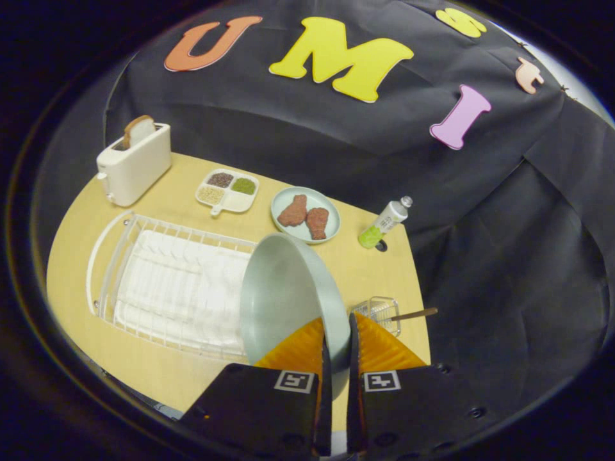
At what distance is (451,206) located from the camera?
77.2 cm

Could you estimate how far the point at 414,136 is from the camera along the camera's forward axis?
56.4 cm

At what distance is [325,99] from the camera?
506 mm

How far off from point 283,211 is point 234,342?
403mm

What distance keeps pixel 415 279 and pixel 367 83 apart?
0.735 metres

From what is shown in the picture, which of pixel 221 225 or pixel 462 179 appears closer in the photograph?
pixel 221 225

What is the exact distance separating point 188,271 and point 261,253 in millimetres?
236

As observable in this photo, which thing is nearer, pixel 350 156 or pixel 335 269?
pixel 335 269

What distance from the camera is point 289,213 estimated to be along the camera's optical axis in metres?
0.577

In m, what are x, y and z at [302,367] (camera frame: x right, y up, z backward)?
(-0.006, -0.075, -0.078)

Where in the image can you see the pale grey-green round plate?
(285, 294)

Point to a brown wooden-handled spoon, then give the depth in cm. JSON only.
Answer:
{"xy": [414, 315], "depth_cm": 32.0}

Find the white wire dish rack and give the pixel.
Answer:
(170,288)

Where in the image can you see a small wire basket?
(380,312)

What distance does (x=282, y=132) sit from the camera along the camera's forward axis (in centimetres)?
60.6

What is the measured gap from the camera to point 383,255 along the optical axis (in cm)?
61.1

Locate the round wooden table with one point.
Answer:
(138, 365)

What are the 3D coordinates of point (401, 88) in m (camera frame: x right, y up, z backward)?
(0.260, 0.514, -0.432)

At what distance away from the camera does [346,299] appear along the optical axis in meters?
0.466

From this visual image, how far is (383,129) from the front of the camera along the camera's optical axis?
0.567m

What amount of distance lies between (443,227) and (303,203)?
74.4 cm
